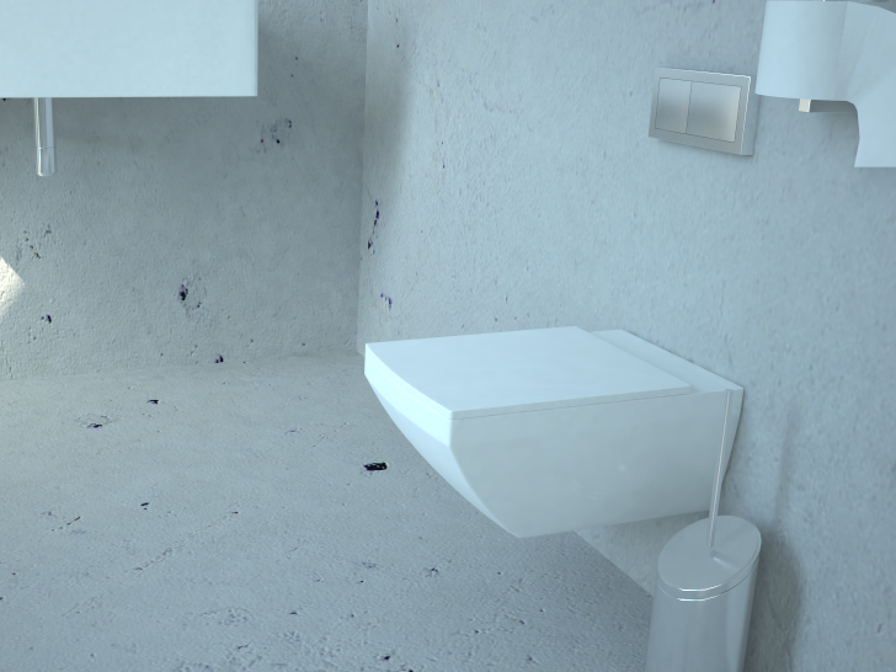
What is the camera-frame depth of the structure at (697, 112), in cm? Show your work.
Edges: (650, 104), (758, 117)
Physical size parallel to the image plane ≈ 14.8 cm
Size in pixels = √((758 − 650)² + (117 − 104)²) = 109 px
Focal length ≈ 1090 px
Distance from the camera = focal length × physical size ÷ size in pixels = 1090 × 14.8 ÷ 109 = 148.0 cm
